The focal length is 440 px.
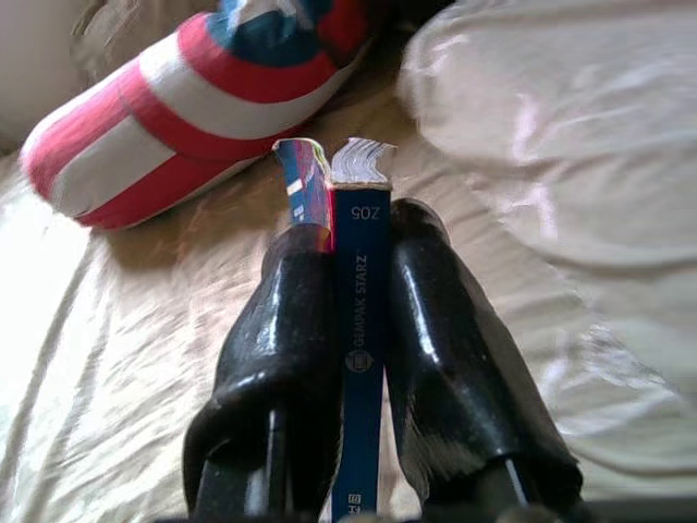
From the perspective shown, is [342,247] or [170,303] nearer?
[342,247]

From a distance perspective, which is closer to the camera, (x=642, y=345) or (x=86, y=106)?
(x=642, y=345)

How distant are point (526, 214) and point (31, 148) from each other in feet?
2.296

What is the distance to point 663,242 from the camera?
284 mm

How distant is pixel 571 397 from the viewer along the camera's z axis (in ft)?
1.070

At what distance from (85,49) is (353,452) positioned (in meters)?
1.240

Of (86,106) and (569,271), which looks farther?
(86,106)

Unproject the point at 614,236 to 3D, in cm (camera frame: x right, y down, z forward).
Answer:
(19.5, -1.7, 31.1)

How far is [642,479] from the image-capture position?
28.2cm

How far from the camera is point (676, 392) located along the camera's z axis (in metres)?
0.285

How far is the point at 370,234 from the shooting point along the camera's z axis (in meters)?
0.075

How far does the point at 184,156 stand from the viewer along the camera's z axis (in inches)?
24.00

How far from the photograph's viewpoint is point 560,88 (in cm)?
37.9

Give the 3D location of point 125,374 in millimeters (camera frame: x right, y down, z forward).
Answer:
(-280, 146, 556)

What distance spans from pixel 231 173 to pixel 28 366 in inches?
16.20

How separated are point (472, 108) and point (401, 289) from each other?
0.425m

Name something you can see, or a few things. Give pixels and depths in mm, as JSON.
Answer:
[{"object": "comic book", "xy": [359, 328], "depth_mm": 81}]

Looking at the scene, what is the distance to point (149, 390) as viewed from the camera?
1.709 ft
